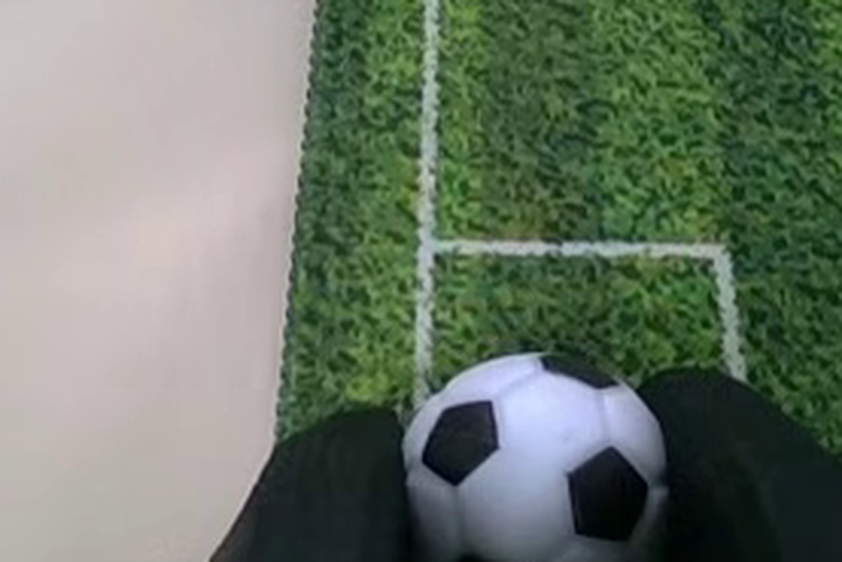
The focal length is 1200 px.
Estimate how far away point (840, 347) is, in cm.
11.5
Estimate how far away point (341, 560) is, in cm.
7.2
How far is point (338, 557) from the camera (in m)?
0.072
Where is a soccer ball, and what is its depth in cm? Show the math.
Pixel: (539, 496)
Edges: (411, 513), (665, 489)
Span in the image = √((665 - 411)² + (513 - 489)²) = 255 px
Actual span ≈ 1.8 cm
Depth = focal length · actual span / span in the image = 1200 · 1.8 / 255 = 8.5 cm
